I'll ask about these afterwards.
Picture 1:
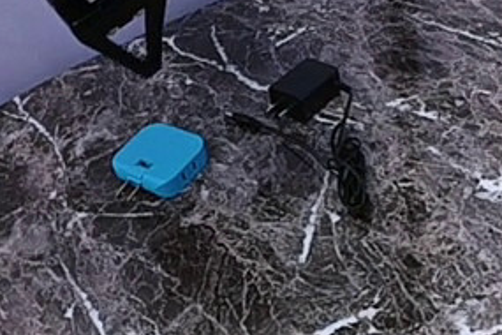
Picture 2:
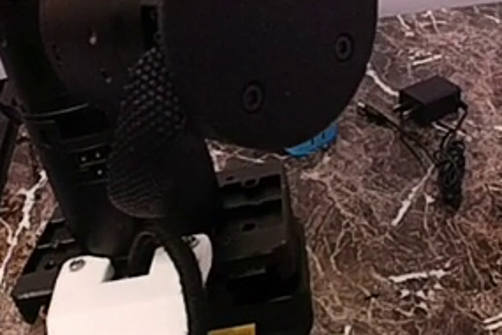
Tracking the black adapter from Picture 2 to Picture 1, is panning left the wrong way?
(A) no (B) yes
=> (A) no
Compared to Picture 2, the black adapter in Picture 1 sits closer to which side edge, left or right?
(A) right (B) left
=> (B) left
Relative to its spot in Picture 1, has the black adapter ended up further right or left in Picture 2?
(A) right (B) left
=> (A) right
